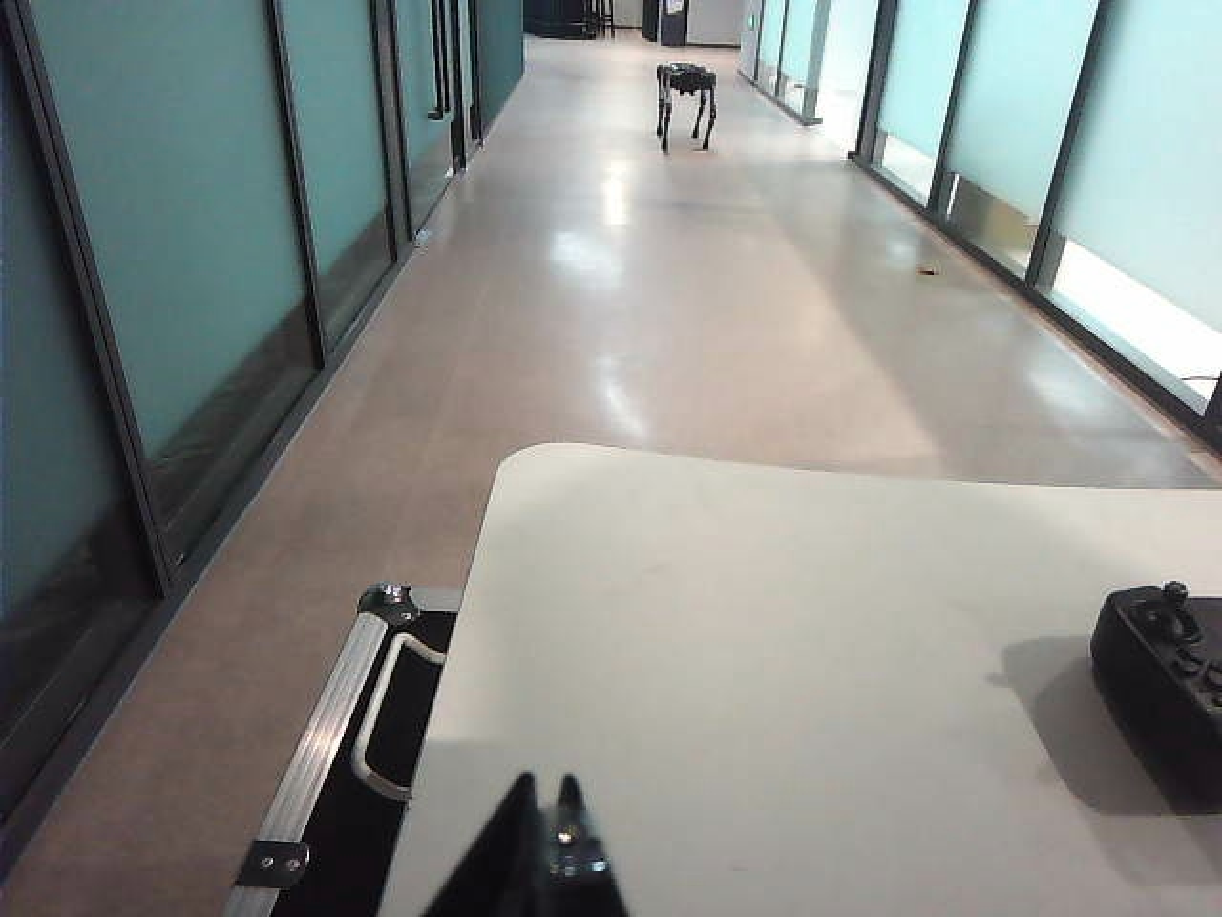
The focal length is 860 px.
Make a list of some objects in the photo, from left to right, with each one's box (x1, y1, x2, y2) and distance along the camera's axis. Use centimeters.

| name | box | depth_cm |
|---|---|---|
| black stool | [655, 63, 716, 151] | 552.6 |
| black remote controller | [1090, 581, 1222, 806] | 39.0 |

